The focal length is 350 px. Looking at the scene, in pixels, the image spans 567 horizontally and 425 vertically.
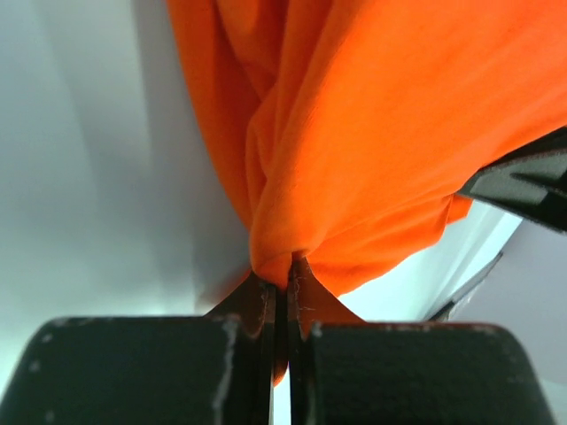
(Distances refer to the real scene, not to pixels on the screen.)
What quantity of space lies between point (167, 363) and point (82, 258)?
0.261 ft

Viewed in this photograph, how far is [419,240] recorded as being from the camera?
23.8cm

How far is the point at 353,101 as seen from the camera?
0.365ft

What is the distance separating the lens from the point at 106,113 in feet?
0.260

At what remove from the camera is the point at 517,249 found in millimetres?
752

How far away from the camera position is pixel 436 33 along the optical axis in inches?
4.52

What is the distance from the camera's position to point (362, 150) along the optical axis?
0.429 ft

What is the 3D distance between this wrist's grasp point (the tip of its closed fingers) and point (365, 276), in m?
0.078

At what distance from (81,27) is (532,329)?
3.251ft

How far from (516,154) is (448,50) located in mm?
127

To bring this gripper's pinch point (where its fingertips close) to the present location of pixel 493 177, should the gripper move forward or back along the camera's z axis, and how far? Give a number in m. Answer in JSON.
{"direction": "forward", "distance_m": 0.077}

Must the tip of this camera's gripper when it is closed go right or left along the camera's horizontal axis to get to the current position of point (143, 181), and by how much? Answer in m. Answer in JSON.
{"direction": "left", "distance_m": 0.038}

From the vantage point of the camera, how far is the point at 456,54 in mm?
127

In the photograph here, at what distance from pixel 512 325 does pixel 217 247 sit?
36.55 inches

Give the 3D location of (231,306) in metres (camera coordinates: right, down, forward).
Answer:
(-0.014, 0.023, 0.086)

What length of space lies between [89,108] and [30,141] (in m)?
0.014

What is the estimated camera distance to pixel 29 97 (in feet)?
0.221

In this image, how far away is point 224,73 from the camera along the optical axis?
0.097m

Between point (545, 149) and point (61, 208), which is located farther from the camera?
point (545, 149)

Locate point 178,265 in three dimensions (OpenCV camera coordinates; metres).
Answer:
(-0.039, 0.018, 0.124)

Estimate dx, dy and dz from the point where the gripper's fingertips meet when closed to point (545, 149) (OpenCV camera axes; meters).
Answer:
(0.158, -0.058, 0.057)

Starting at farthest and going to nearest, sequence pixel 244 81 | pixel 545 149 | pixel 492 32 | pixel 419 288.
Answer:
pixel 419 288 → pixel 545 149 → pixel 492 32 → pixel 244 81

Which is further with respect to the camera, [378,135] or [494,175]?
[494,175]

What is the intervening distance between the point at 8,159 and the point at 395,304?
37.2 centimetres

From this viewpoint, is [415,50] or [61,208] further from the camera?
[415,50]

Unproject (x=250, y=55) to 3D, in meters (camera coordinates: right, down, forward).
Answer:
(-0.010, -0.046, 0.098)

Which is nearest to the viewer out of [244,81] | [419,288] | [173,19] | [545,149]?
[173,19]
